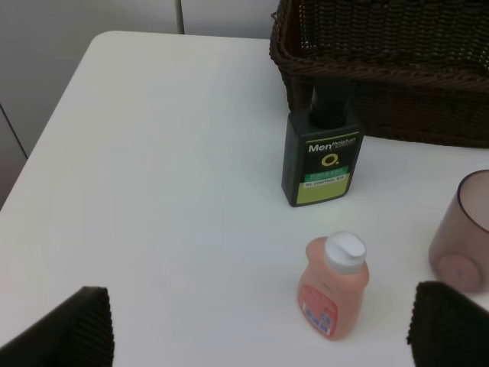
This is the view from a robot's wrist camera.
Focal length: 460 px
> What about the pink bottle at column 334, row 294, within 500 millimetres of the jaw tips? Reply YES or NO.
YES
